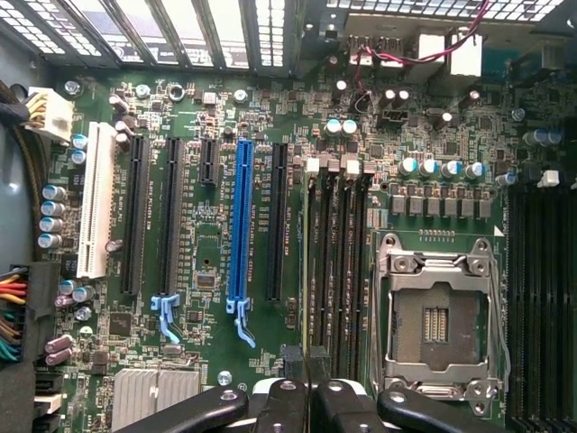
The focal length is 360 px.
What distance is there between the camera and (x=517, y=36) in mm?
196

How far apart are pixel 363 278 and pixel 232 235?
0.080 meters

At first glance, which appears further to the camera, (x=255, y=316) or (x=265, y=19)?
(x=255, y=316)

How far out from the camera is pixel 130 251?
7.89 inches

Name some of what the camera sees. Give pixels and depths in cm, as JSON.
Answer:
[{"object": "motherboard", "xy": [203, 230], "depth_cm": 21.1}]

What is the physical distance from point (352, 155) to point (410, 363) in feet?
0.416

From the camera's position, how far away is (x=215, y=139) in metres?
0.205

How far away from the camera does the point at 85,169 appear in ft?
0.686

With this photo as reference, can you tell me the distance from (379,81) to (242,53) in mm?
85

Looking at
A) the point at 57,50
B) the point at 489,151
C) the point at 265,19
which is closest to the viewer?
the point at 265,19

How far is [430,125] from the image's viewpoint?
0.717ft

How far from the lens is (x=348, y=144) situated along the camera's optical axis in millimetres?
216

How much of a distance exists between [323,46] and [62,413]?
26.1cm

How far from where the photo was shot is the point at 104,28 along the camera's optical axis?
0.176 meters

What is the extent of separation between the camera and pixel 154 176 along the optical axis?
212 mm

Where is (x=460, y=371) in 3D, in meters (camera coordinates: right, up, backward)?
(0.100, -0.088, -0.205)

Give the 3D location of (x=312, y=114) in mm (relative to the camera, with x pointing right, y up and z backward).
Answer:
(15, 65, -217)

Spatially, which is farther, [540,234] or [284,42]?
[540,234]
